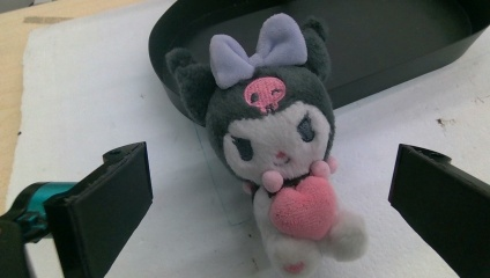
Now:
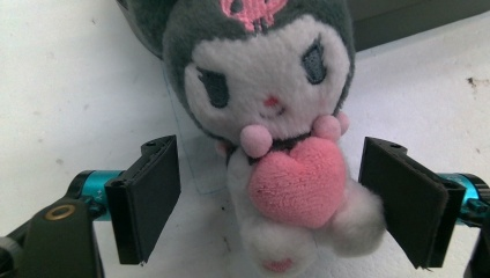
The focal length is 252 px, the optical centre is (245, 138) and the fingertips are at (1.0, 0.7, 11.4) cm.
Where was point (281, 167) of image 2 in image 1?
[290, 198]
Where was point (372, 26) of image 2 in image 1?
[353, 87]
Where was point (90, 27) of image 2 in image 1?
[140, 101]
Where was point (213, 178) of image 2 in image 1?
[241, 212]
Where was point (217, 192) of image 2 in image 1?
[245, 223]
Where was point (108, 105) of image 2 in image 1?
[156, 160]
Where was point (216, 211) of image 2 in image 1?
[245, 238]
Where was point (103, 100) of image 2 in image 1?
[153, 156]
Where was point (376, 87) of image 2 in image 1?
[363, 131]
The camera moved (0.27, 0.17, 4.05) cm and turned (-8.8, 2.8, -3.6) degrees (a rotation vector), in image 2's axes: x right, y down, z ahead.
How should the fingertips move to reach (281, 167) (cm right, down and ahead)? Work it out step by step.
Match in image 1: (290, 198)
Lens distortion: small
With the camera's turn undone = (290, 198) rotated by (8.8, -2.8, 3.6) degrees = (274, 160)
Shift in x = 274 − 281 = -7 px, too small to triangulate
Estimated depth ≈ 6.3 cm
Right of the camera = (x − centre x) × depth ÷ focal length = (281 − 245) × 6.3 ÷ 252 = 0.9 cm
Down from the camera = (y − centre y) × depth ÷ focal length = (167 − 138) × 6.3 ÷ 252 = 0.7 cm
Offset = (right, down, depth) − fingertips = (0.9, 0.7, 6.3) − (1.0, 0.7, 11.4) = (-0.1, 0.0, -5.1) cm
Would closing now pinch that exact spot? maybe
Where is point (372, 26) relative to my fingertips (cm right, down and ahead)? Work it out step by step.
Match in image 1: (353, 87)
Lens distortion: small, but the point shifts too little to triangulate reliably
Estimated depth ≈ 13.2 cm
Right of the camera ≈ 6.8 cm
Down from the camera ≈ -6.0 cm
Offset = (right, down, depth) − fingertips = (6.8, -6.0, 13.2) − (1.0, 0.7, 11.4) = (5.8, -6.7, 1.8) cm
Would closing now pinch that exact spot? no
